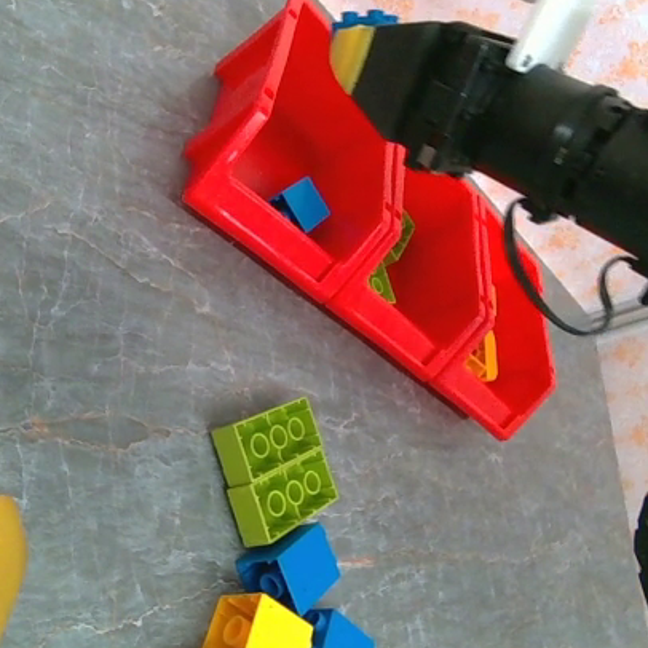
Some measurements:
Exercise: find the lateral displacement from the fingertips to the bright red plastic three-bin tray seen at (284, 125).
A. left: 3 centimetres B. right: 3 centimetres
A.
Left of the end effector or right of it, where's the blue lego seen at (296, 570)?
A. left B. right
A.
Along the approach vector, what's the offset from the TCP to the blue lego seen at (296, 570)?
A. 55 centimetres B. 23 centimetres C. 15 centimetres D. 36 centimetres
C.
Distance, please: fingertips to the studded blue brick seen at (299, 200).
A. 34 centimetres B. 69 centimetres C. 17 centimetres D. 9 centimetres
A.
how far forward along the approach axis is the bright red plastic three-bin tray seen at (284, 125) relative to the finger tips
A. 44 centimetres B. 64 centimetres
A.
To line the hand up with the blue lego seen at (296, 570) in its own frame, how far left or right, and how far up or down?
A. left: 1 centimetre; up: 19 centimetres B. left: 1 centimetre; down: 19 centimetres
B.
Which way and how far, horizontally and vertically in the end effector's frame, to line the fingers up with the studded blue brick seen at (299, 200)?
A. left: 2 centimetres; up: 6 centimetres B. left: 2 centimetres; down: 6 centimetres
B.
